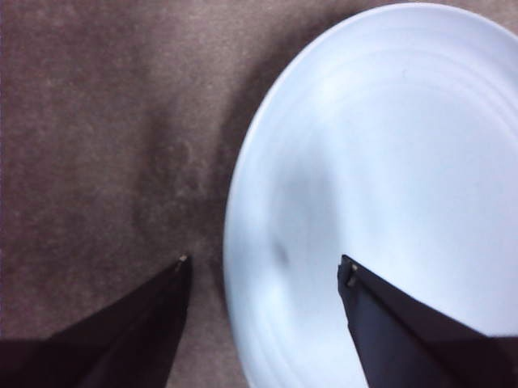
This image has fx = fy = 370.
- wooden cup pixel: Not in the image
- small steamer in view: No
